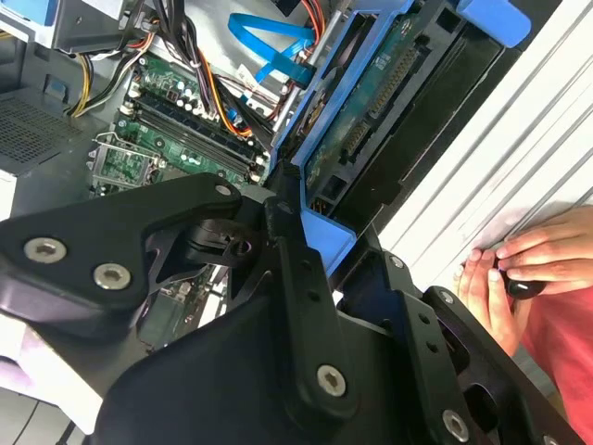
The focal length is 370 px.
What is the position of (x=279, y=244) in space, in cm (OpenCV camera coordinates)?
(-0.4, 0.6, 9.6)

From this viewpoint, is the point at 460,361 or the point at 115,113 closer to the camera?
the point at 460,361

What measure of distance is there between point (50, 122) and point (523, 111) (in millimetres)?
496

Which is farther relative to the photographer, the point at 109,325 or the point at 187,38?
the point at 187,38

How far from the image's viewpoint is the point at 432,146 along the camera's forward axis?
11.6 cm

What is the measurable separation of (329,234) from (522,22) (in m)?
0.082

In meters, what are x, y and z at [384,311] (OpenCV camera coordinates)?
(0.026, 0.027, 0.107)

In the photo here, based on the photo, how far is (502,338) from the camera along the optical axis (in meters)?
0.469

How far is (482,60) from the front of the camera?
4.00 inches

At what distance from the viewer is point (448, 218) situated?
0.465 metres

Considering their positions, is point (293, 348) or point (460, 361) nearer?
point (293, 348)

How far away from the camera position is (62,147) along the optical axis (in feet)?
1.112

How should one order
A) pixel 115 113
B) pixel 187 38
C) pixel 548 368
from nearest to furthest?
pixel 187 38
pixel 115 113
pixel 548 368

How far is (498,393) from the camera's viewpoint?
9.4 centimetres

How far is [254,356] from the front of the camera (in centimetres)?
7.1

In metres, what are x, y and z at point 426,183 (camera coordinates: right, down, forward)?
(0.158, -0.044, 0.441)

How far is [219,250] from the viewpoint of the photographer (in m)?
0.110

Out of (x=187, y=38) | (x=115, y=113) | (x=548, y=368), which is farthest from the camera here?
(x=548, y=368)

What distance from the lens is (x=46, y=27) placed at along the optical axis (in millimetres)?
226

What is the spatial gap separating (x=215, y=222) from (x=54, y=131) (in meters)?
0.335

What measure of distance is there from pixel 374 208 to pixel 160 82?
329mm

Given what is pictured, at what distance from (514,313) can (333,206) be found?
1.530 feet
